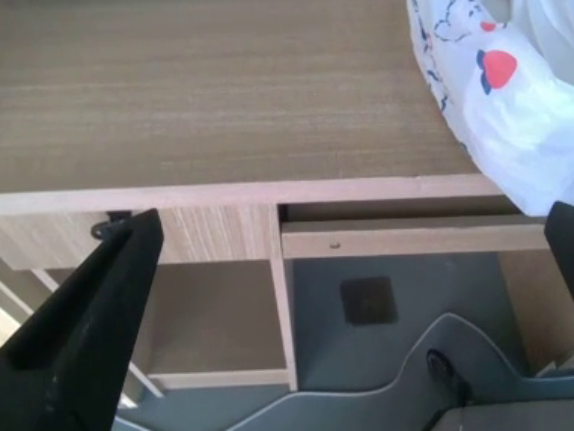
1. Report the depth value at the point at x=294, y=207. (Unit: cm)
50.9 centimetres.
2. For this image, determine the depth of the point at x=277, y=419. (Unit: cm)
Maybe 96.7 centimetres.
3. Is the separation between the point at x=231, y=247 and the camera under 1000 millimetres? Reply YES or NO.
YES
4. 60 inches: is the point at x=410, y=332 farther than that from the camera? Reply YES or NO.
NO
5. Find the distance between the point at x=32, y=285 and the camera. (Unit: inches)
Looks like 23.8 inches.
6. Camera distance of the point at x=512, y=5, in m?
0.534 metres.
